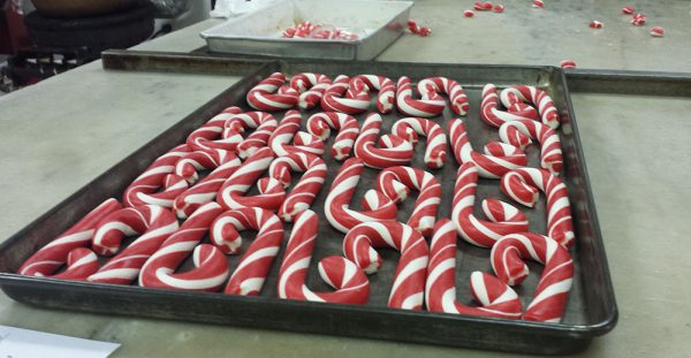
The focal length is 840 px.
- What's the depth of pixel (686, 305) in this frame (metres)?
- Close to 0.664 metres.
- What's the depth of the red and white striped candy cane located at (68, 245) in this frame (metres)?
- Close to 0.699 metres.
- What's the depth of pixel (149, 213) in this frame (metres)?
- Close to 0.738 metres.
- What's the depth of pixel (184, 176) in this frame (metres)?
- Close to 0.814 metres.
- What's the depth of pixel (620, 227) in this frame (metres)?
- Close to 0.764 metres.
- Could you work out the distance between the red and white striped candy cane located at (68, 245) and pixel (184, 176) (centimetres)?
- They're about 14.9 centimetres apart.
